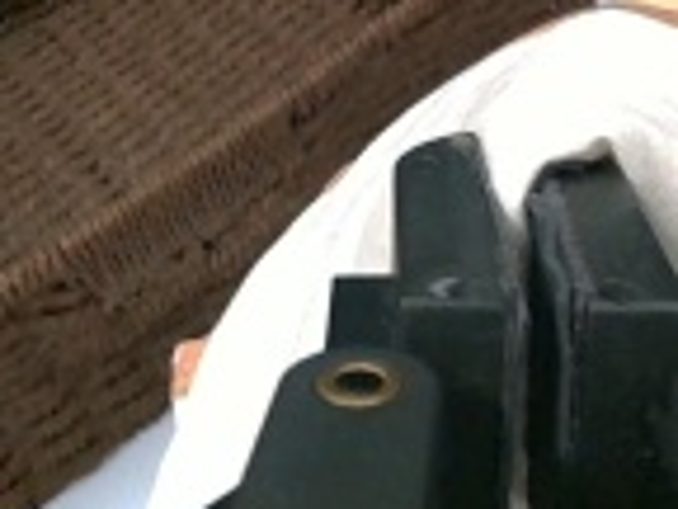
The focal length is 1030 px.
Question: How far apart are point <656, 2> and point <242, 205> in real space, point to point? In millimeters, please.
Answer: 284

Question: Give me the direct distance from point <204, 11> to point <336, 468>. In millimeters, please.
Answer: 490

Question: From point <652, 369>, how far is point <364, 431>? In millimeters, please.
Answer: 21

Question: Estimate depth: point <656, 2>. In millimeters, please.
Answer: 513

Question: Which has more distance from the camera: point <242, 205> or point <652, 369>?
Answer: point <242, 205>

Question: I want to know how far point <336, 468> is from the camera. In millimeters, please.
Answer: 63

